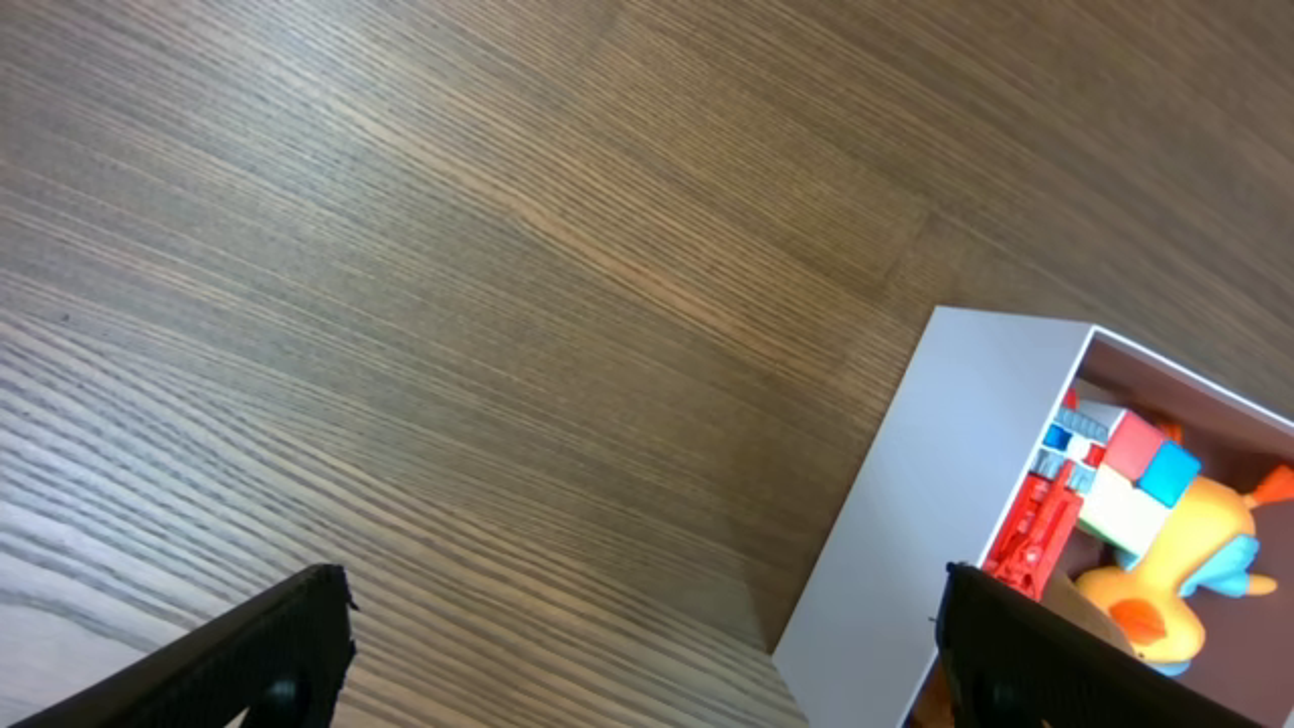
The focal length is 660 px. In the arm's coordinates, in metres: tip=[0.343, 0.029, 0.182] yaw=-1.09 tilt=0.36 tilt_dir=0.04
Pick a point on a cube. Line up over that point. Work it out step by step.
Cube: pixel (1165, 482)
Where the gripper would land: (575, 383)
Gap right in the picture ≈ 0.252 m
Gap up in the picture ≈ -0.039 m
Picture right, in the arm's axes = (cos(yaw), sin(yaw)) = (cos(-1.09), sin(-1.09)) = (0.462, -0.887)
Picture up, in the arm's axes = (-sin(yaw), cos(yaw)) = (0.887, 0.462)
Move = gap right × picture right + gap up × picture up = 0.252 × (0.462, -0.887) + (-0.039) × (0.887, 0.462) = (0.082, -0.242) m
Target = tip + move = (0.343, 0.029) + (0.082, -0.242) = (0.425, -0.213) m
Distance to move = √(0.082² + (-0.242)²) = 0.256 m
Lined up to begin with (within 0.02 m)? 0.256 ≥ 0.02, so no
